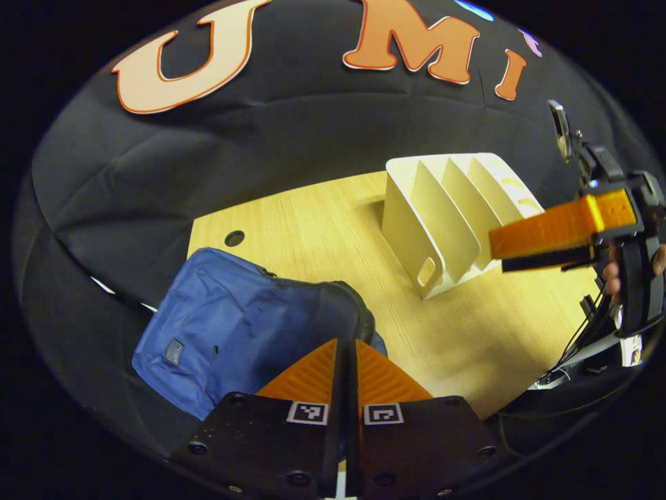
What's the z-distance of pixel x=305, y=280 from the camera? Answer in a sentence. Pixel x=305, y=280 appears at a camera distance of 45.9 cm.
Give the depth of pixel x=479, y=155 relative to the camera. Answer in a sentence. Pixel x=479, y=155 is at a depth of 43.3 cm.
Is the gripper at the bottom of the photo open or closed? The gripper at the bottom is closed, or very nearly so.
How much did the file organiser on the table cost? Can't tell from the photo.
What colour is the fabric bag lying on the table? The bag is blue.
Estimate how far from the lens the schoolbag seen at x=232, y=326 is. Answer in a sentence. The z-distance from the camera to the schoolbag seen at x=232, y=326 is 31.0 cm.
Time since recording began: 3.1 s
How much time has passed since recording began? 3.1 s
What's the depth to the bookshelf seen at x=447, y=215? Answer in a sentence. Looking through the camera, the bookshelf seen at x=447, y=215 is about 38.7 cm away.
